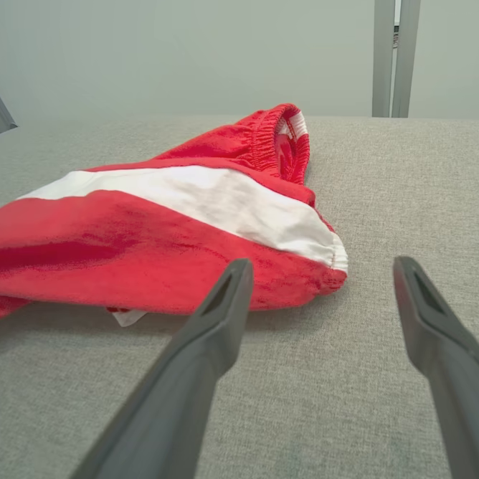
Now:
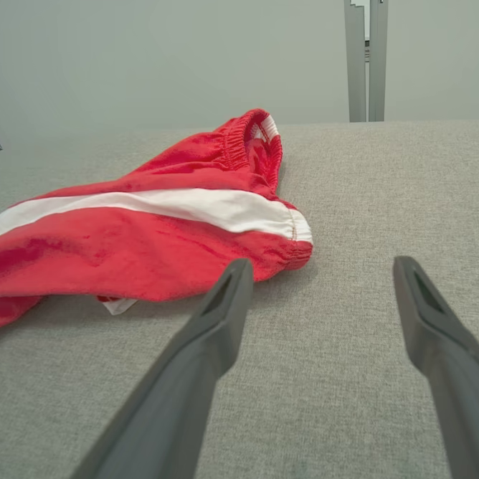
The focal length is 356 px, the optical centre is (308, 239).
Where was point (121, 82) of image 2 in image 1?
[137, 61]
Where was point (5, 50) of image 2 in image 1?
[20, 23]
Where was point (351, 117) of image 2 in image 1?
[374, 110]
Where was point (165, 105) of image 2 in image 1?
[181, 88]
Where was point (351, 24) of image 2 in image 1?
[381, 8]
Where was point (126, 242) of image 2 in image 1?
[138, 249]
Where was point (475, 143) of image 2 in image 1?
out of view
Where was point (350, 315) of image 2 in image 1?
[380, 345]
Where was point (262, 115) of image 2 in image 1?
[293, 110]
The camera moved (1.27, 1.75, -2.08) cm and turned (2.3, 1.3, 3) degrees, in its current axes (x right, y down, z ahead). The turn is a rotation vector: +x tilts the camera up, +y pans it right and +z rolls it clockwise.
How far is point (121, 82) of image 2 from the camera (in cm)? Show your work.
In image 1: (137, 61)
Lens distortion: small
With the camera's turn undone = (137, 61) rotated by (-2.3, -1.3, -3) degrees = (122, 86)
Disparity in y = 86 − 82 = 4 px, too small to triangulate
Depth ≈ 79.6 cm
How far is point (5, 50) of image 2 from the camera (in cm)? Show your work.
In image 1: (20, 23)
Lens distortion: too large to triangulate
Depth ≈ 78.7 cm
